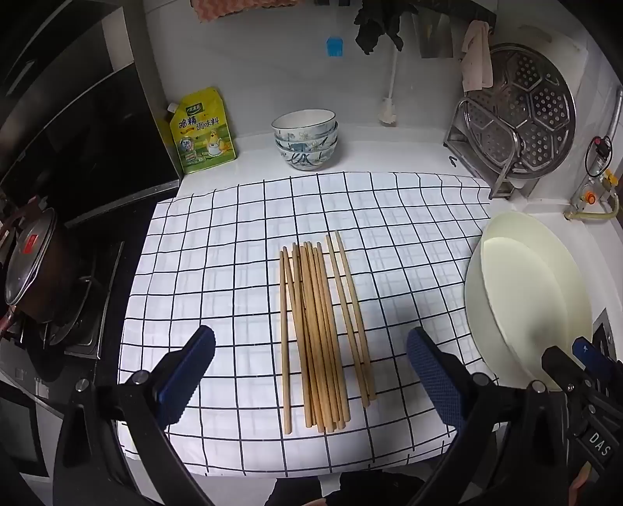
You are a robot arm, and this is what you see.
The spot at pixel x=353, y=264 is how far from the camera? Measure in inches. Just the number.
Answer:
12.8
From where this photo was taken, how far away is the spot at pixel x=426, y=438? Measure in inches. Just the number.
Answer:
7.6
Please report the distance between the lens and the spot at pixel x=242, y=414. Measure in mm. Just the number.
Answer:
221
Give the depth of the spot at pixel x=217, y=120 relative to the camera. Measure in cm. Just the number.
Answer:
40.5
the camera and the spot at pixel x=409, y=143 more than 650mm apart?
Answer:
No.
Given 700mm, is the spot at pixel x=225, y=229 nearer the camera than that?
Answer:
Yes.
